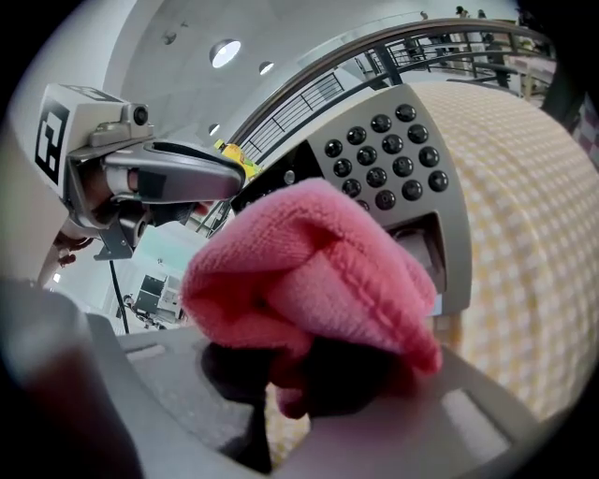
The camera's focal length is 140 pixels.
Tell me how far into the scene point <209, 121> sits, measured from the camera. about 4.26 m
